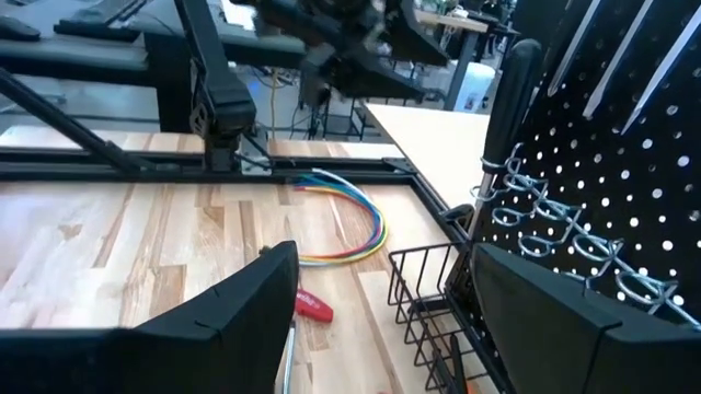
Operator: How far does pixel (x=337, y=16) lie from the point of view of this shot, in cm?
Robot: 34.7 centimeters
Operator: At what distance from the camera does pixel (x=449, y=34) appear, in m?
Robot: 2.867 meters
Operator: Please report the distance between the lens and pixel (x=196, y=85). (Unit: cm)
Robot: 54.5 centimeters
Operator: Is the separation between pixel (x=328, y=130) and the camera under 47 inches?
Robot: no
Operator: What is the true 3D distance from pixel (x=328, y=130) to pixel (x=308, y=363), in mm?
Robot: 2505 millimeters
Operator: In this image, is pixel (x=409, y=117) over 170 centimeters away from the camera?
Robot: no
